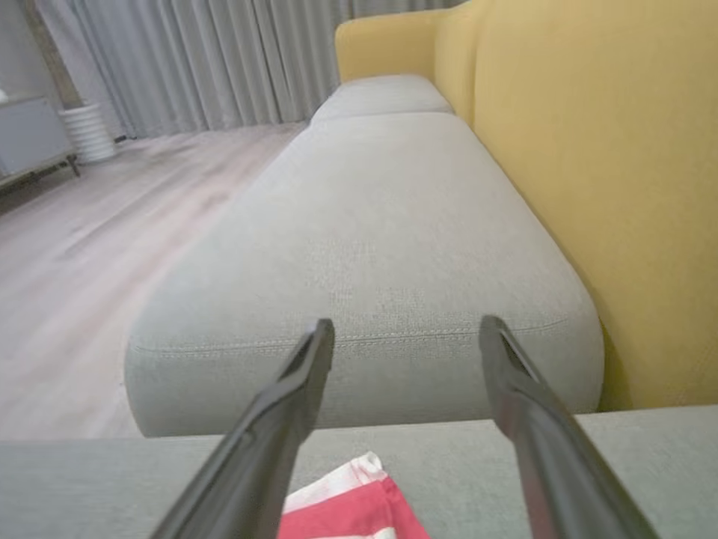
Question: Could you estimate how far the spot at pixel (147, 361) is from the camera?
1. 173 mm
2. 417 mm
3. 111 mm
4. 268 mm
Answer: 2

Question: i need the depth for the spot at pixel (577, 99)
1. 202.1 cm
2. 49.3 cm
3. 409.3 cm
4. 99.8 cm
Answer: 2

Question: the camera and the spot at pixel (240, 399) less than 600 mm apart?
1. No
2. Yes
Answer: 2

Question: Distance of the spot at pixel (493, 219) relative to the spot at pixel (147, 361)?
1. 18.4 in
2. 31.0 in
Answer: 1

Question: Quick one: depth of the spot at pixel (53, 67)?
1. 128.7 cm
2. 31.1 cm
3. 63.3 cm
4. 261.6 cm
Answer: 4

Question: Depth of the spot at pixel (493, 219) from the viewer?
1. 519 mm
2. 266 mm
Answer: 1

